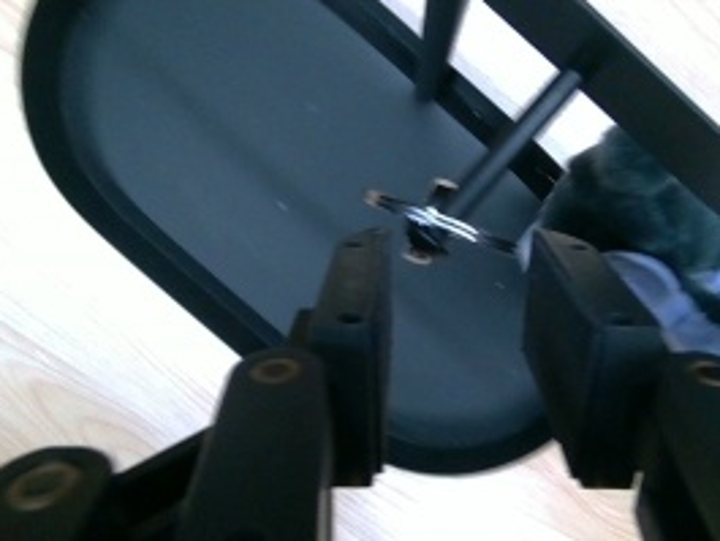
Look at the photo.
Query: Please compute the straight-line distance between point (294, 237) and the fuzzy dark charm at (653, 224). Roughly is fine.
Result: 183 millimetres.
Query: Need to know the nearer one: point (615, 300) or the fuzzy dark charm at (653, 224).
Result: Point (615, 300).
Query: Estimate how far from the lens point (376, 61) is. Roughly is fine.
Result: 272 millimetres.
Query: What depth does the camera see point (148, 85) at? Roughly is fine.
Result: 283 millimetres.
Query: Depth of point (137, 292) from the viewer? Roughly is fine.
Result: 298 millimetres.
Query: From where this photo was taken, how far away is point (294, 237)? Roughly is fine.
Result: 285 millimetres.
